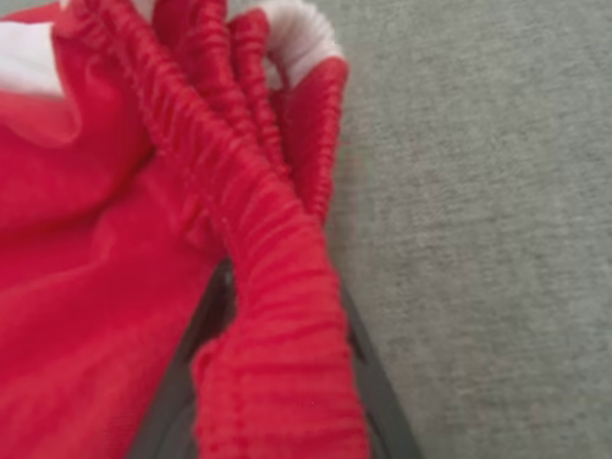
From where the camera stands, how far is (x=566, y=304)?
9.7 centimetres

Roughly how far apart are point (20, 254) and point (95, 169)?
23 mm

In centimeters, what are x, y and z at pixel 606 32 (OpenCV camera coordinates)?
(6.6, -4.3, 13.4)

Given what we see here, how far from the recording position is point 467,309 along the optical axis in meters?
0.100

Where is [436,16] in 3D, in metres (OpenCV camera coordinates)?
(0.032, -0.052, 0.151)

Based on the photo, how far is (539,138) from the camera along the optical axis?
0.119 metres

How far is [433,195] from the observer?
11.6 cm

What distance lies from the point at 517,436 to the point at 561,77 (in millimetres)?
78

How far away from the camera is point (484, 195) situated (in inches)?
4.45

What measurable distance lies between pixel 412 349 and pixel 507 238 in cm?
2.7

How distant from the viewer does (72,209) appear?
0.385ft

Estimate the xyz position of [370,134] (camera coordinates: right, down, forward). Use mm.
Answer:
(14, -20, 129)

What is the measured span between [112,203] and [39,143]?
0.018 meters

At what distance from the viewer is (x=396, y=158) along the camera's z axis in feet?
0.405

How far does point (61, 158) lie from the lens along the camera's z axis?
119 millimetres

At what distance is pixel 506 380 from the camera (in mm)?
92
